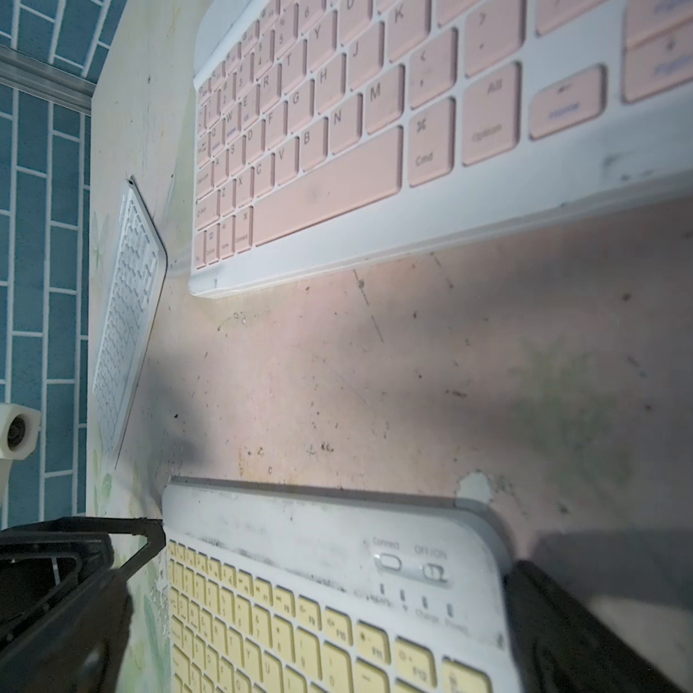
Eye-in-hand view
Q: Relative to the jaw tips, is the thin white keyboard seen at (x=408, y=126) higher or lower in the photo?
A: higher
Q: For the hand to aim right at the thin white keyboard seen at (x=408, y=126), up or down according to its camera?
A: up
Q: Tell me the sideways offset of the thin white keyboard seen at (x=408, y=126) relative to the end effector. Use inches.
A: right 1.1
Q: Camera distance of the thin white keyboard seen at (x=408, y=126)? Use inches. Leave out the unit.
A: 4.6
